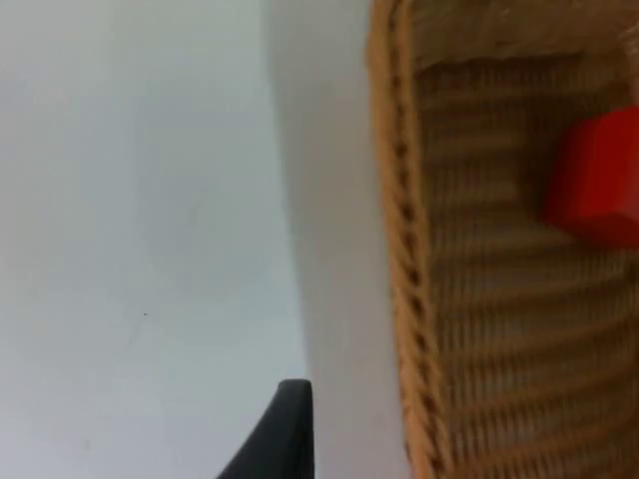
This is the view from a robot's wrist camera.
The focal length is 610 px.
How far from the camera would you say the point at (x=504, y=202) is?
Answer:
Approx. 30.5 cm.
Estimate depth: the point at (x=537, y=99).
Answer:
Approx. 31.0 cm.
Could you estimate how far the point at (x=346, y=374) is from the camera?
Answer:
Approx. 29.2 cm.
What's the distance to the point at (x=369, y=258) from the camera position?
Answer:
Approx. 29.6 cm.
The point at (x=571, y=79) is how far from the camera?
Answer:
Approx. 31.6 cm.
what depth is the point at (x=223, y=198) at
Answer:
Approx. 27.5 cm.
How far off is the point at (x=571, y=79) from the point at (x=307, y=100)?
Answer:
Approx. 13.9 cm.
